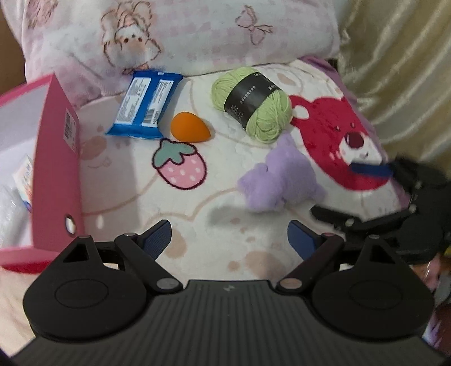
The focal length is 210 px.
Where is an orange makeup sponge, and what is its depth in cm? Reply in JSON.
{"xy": [189, 126], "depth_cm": 26.3}
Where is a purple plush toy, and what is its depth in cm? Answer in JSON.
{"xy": [277, 177], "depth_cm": 25.2}
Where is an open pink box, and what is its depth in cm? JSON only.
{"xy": [56, 158], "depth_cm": 17.3}
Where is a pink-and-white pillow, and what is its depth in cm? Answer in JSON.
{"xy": [197, 37], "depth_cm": 28.5}
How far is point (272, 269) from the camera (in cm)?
22.6
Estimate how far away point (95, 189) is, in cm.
23.5
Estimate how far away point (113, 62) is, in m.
0.25
